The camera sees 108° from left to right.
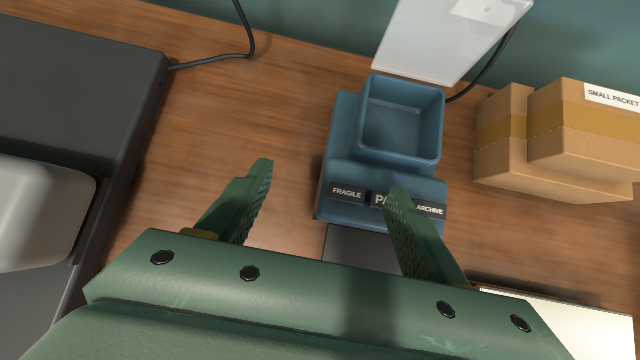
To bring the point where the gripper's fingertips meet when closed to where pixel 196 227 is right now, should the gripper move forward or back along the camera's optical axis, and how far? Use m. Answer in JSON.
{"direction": "back", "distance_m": 0.070}

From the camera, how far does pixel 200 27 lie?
33.1 centimetres

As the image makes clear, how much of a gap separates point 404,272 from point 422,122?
231 mm

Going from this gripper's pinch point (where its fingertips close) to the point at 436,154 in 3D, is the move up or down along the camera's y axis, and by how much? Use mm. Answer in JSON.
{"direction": "up", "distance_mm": 30}

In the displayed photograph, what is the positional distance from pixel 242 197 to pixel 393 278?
2.75 inches

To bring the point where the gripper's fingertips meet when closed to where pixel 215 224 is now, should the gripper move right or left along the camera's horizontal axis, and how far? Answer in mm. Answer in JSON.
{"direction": "left", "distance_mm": 45}

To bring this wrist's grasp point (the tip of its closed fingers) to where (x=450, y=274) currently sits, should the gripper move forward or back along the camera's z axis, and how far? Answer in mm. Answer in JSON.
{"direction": "back", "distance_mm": 63}

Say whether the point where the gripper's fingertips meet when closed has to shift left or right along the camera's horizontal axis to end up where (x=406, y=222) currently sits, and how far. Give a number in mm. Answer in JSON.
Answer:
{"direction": "right", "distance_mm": 38}

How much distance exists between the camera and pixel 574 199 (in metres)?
0.315

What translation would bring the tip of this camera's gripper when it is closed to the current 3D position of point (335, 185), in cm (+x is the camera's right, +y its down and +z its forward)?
(0.9, 0.2, 8.4)

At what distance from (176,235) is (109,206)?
272 mm

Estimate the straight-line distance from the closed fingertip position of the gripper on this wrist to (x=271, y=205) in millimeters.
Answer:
158

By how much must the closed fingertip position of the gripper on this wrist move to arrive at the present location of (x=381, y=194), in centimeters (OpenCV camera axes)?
(5.6, 1.1, 8.7)

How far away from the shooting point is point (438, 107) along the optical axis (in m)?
0.258

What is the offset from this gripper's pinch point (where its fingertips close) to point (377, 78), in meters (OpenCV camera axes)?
(0.056, -0.115, 0.103)

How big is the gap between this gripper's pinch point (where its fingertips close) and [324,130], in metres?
0.182

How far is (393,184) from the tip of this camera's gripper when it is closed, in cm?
12.3

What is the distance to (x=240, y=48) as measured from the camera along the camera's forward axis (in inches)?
13.01

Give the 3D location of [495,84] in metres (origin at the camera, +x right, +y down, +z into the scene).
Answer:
(0.299, -0.163, 0.398)

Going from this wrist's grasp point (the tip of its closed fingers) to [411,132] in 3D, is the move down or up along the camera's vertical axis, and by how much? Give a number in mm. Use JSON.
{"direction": "up", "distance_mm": 64}
